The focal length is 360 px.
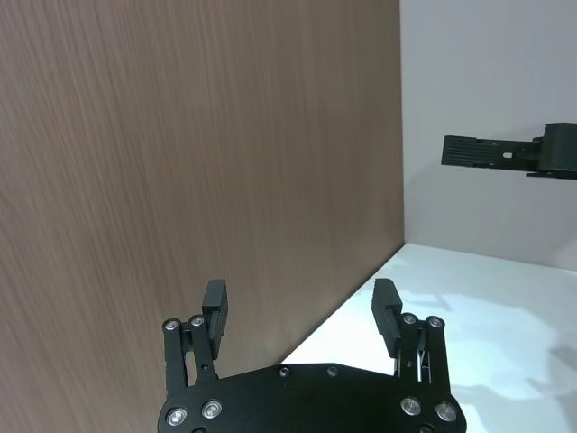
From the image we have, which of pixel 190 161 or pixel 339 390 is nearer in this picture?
pixel 339 390

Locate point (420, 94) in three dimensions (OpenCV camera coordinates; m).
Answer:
(0.257, -0.240, 0.681)

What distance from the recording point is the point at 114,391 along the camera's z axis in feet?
1.024

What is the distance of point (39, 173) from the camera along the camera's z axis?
248 mm

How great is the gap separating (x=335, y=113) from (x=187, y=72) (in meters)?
0.261

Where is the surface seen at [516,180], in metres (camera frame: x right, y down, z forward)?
(0.413, -0.068, 0.635)

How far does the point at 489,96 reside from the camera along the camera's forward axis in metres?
0.614

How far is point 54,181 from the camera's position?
256mm

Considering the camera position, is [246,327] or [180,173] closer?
[180,173]

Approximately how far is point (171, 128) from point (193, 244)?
114 millimetres

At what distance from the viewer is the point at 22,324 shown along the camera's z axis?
251mm

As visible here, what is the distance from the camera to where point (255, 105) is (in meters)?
0.402

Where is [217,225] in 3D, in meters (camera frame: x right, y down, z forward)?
(-0.075, 0.007, 0.381)

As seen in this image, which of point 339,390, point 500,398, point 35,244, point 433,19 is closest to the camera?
point 339,390

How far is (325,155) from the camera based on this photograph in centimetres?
52.3

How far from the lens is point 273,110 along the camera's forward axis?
1.396 feet

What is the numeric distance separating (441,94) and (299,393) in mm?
672

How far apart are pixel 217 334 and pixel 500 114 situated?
650 millimetres

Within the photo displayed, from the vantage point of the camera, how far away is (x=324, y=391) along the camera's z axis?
0.126 metres

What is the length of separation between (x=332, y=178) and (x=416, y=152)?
27.8 cm

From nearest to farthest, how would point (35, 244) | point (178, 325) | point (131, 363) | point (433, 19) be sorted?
1. point (178, 325)
2. point (35, 244)
3. point (131, 363)
4. point (433, 19)

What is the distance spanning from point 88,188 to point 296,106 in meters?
0.275

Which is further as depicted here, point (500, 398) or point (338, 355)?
point (338, 355)
